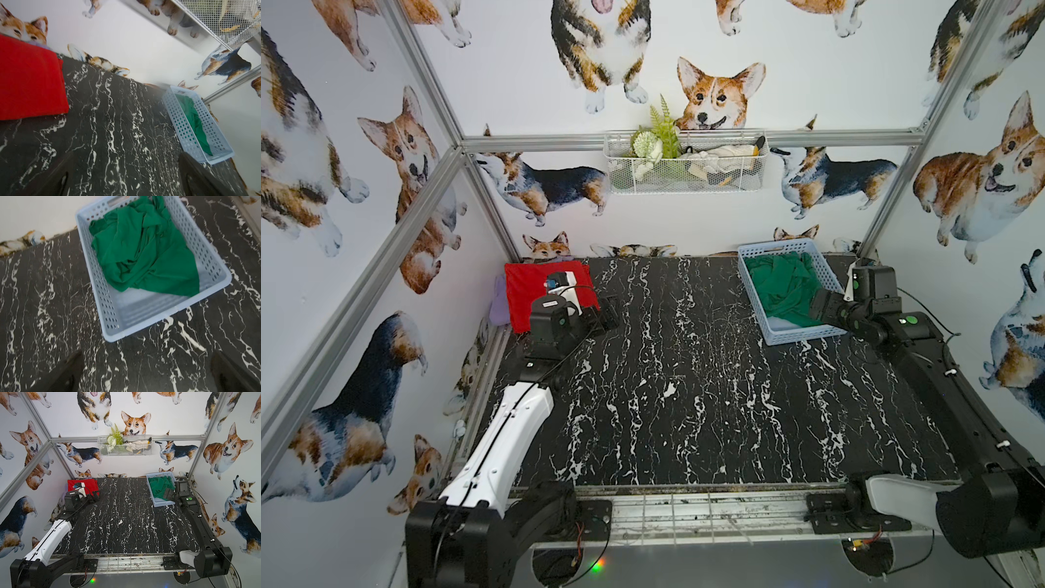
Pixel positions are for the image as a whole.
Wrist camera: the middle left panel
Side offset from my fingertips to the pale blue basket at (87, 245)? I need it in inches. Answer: 6.2 inches left
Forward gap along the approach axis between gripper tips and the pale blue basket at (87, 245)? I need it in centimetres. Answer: About 28.8 centimetres
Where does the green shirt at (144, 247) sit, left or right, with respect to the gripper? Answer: Left
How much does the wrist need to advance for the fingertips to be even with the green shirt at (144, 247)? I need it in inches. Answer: About 11.9 inches
